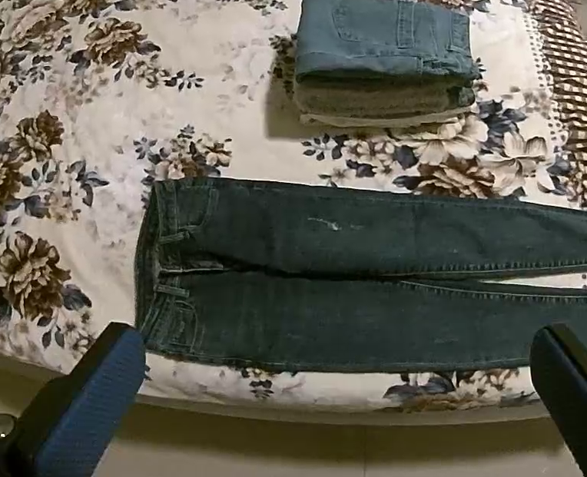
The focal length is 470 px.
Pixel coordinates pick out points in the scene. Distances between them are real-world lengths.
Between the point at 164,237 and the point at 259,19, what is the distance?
557 millimetres

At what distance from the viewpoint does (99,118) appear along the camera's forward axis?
0.89m

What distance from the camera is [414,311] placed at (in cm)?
71.1

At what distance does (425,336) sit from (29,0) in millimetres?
1319

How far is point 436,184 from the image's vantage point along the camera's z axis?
783 millimetres

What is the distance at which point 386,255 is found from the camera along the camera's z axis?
73.3cm

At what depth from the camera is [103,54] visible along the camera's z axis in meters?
0.96

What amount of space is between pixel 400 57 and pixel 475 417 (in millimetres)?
627

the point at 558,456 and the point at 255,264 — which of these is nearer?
the point at 255,264

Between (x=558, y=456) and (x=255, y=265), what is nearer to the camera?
(x=255, y=265)

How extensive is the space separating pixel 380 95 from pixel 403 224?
0.22 meters

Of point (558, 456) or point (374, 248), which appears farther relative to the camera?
point (558, 456)

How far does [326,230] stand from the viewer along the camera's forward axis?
0.75m

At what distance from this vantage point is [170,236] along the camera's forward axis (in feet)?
2.50

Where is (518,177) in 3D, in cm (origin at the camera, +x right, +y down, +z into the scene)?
(40.2, -10.4, 77.5)

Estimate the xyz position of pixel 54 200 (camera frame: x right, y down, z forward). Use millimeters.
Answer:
(-458, -63, 819)

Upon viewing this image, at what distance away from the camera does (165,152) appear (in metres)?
0.85

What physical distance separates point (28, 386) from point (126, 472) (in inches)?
14.64

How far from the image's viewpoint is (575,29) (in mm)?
954

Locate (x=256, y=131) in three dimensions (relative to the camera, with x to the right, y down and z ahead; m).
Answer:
(-0.070, -0.196, 0.858)

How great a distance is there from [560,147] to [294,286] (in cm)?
56.5
